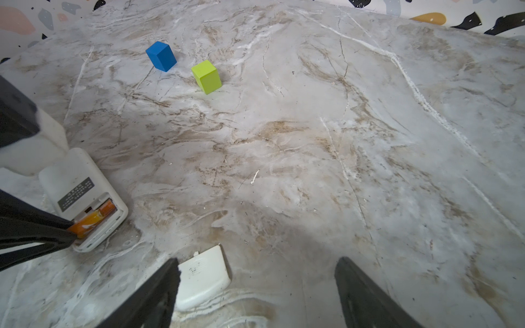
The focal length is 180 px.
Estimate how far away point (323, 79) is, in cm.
28.1
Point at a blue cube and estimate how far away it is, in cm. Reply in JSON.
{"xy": [160, 56], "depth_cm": 30.9}
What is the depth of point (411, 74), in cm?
26.9
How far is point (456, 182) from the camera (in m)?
0.192
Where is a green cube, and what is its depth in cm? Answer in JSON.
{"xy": [206, 76], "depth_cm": 26.9}
